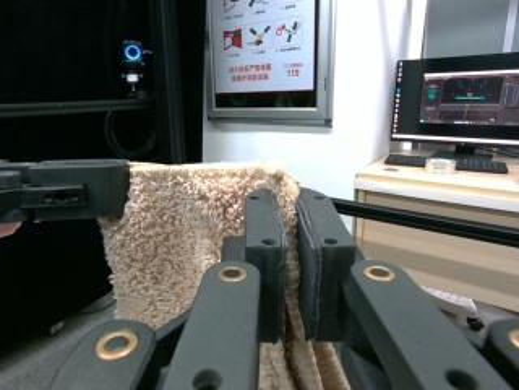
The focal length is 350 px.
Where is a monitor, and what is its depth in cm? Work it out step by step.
Position in the image: (485, 99)
Endpoints: (481, 56), (488, 147)
Size in pixels = sqrt((488 - 481)^2 + (147 - 56)^2) = 91 px
Real size: about 35.7 cm
Depth = focal length * real size / size in pixels = 350 * 35.7 / 91 = 137.3 cm
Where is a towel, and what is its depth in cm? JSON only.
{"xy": [177, 221], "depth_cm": 14.6}
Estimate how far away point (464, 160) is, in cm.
142.8
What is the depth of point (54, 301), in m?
1.548
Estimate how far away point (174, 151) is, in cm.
148.9
